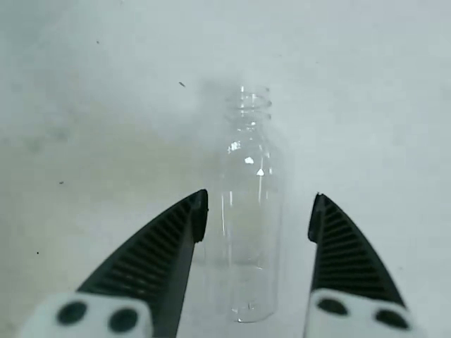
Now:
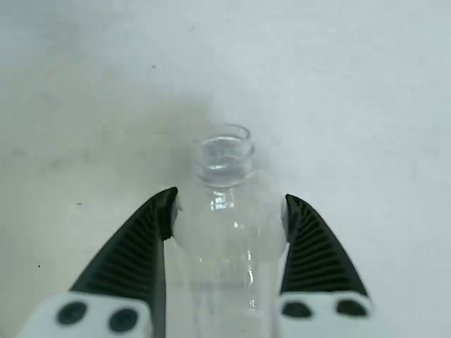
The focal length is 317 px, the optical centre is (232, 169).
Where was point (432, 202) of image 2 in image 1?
[369, 128]
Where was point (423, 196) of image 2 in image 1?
[359, 124]
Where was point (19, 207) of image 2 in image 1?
[12, 201]
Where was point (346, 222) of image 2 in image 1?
[298, 162]
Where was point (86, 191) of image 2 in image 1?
[66, 175]
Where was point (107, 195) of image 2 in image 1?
[84, 175]
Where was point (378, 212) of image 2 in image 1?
[324, 146]
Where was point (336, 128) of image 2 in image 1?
[265, 74]
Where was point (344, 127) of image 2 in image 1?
[272, 72]
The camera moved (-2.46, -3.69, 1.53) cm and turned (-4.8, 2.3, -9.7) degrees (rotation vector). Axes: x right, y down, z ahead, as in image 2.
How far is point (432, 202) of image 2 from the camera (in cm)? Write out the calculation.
Match in image 1: (369, 128)
Lens distortion: small
With the camera's turn undone = (369, 128) rotated by (4.8, -2.3, 9.7) degrees = (363, 124)
Shift in y = 124 - 202 = -78 px
Pixels from centre = 124 - 169 = -45 px
Depth = (focal length × move down - pixels from centre × move ahead) / shift = (317 × (-3.69) - (-45) × 1.53) / (-78) = (-1169.73 - (-68.85)) / (-78) = -1100.88 / (-78) = 14.1 cm
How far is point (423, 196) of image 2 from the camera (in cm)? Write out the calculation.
Match in image 1: (359, 124)
Lens distortion: small
With the camera's turn undone = (359, 124) rotated by (4.8, -2.3, 9.7) degrees = (354, 119)
Shift in y = 119 - 196 = -77 px
Pixels from centre = 119 - 169 = -50 px
Depth = (focal length × move down - pixels from centre × move ahead) / shift = (317 × (-3.69) - (-50) × 1.53) / (-77) = (-1169.73 - (-76.5)) / (-77) = -1093.23 / (-77) = 14.2 cm
